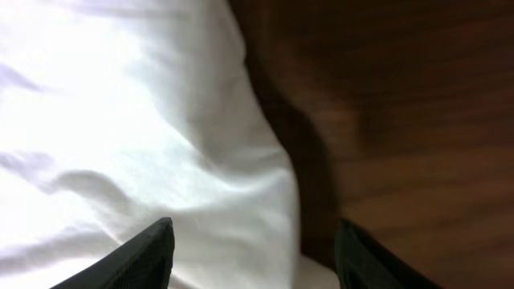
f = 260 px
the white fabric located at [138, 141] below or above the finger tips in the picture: above
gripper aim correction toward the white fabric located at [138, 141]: left: 62 mm / up: 14 mm
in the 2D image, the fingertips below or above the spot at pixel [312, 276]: above
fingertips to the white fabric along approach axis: 54 mm
